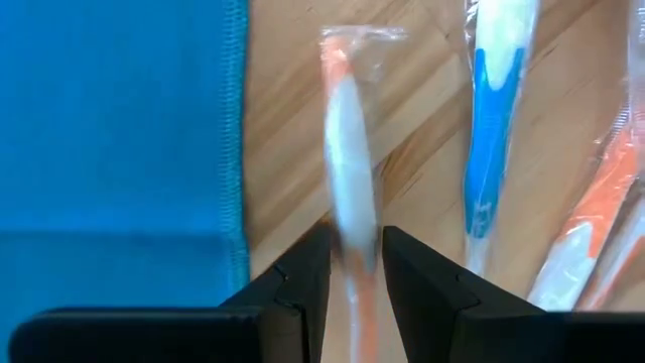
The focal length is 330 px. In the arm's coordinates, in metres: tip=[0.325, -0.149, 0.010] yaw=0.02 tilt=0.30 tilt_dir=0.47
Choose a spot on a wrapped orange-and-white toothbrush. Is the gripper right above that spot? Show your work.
Wrapped orange-and-white toothbrush: pixel (347, 172)
Spot straight below the gripper: (354, 240)
Gap right in the picture ≈ -0.006 m
Gap up in the picture ≈ 0.024 m
Picture right, in the arm's axes = (cos(yaw), sin(yaw)) = (cos(0.02), sin(0.02)) = (1.000, 0.020)
Picture up, in the arm's axes = (-sin(yaw), cos(yaw)) = (-0.020, 1.000)
Move = gap right × picture right + gap up × picture up = -0.006 × (1.000, 0.020) + 0.024 × (-0.020, 1.000) = (-0.006, 0.024) m
Goal = tip + move = (0.325, -0.149) + (-0.006, 0.024) = (0.319, -0.125) m
Length of the move = √((-0.006)² + 0.024²) = 0.025 m
Lined up (within 0.02 m)? 0.025 ≥ 0.02, so no
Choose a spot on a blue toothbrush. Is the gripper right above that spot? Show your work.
Blue toothbrush: pixel (493, 131)
Spot straight below the gripper: (354, 240)
Gap right in the picture ≈ 0.039 m
Gap up in the picture ≈ 0.036 m
Picture right, in the arm's axes = (cos(yaw), sin(yaw)) = (cos(0.02), sin(0.02)) = (1.000, 0.020)
Picture up, in the arm's axes = (-sin(yaw), cos(yaw)) = (-0.020, 1.000)
Move = gap right × picture right + gap up × picture up = 0.039 × (1.000, 0.020) + 0.036 × (-0.020, 1.000) = (0.038, 0.037) m
Goal = tip + move = (0.325, -0.149) + (0.038, 0.037) = (0.363, -0.112) m
Length of the move = √(0.038² + 0.037²) = 0.053 m
Lined up (within 0.02 m)? 0.053 ≥ 0.02, so no
